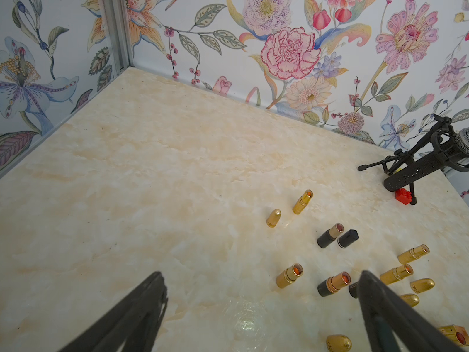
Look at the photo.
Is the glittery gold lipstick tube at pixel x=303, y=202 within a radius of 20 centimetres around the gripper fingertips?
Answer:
Nope
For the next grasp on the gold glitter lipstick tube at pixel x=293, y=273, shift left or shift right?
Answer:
Right, as far as I can tell.
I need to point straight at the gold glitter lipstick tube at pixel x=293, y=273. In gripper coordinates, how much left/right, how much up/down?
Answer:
In the end effector's frame, pointing the fingers straight at the gold glitter lipstick tube at pixel x=293, y=273 calls for a shift of 4.2 centimetres to the right and 15.0 centimetres down.
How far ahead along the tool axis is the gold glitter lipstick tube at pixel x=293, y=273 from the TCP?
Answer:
About 12.0 centimetres along the axis.
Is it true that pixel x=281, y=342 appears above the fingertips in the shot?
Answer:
Nope.
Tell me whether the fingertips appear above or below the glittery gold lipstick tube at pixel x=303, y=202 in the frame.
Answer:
In the frame, the fingertips are below the glittery gold lipstick tube at pixel x=303, y=202.
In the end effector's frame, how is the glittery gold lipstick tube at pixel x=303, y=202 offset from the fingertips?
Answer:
Shift 7.9 centimetres to the right, 13.4 centimetres down and 25.3 centimetres forward.
